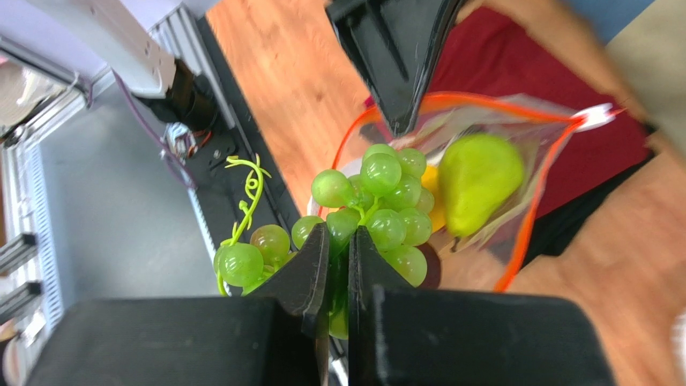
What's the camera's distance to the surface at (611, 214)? approximately 38.9 centimeters
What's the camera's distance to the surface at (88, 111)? approximately 77.0 centimeters
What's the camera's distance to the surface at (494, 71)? approximately 43.2 centimeters
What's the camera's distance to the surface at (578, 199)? approximately 38.2 centimeters
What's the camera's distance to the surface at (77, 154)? approximately 74.8 centimeters
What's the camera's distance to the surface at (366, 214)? approximately 14.7 centimeters
